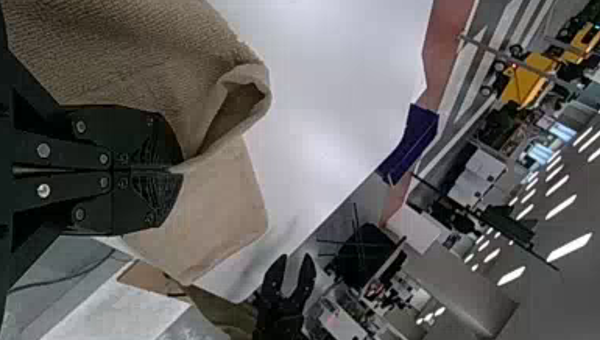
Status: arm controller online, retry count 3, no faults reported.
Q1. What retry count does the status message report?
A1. The status message reports a retry count of 3.

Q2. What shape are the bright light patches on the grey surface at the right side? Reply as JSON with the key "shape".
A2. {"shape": "elongated strips"}

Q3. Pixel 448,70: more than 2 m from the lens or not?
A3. Yes

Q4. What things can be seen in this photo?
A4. There is a black gripper holding tan cloth, a white tabletop, a dark blue item at the table's edge, a second black gripper, and a cluttered room with yellow equipment.

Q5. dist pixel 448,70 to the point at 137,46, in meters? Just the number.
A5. 3.97

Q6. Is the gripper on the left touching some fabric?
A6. Yes, its jaws are closed on the fabric.

